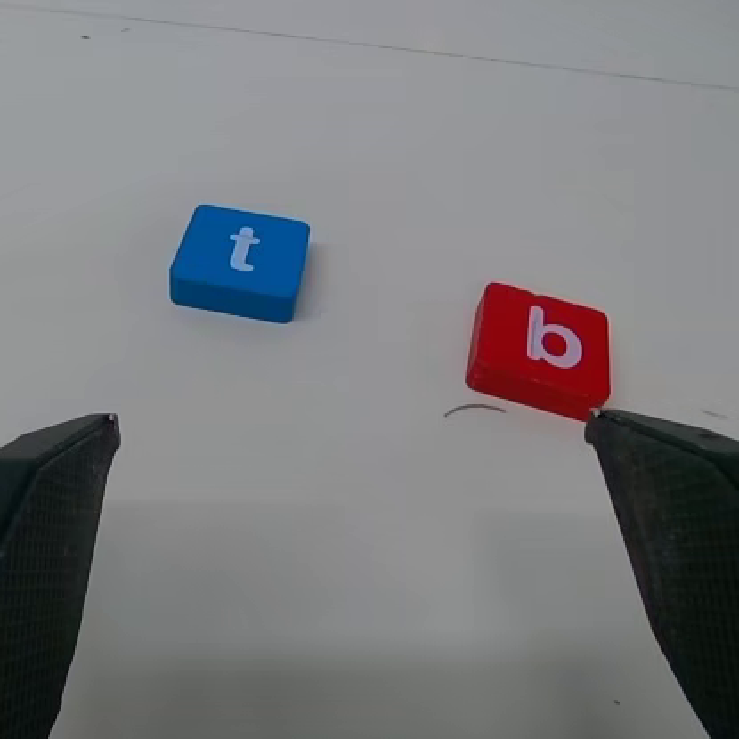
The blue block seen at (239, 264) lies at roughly 17.3 centimeters from the camera.
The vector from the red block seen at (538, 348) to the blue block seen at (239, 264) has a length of 7.5 centimeters.
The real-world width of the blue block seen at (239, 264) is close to 3.1 centimeters.
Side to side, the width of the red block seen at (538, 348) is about 3.3 centimeters.
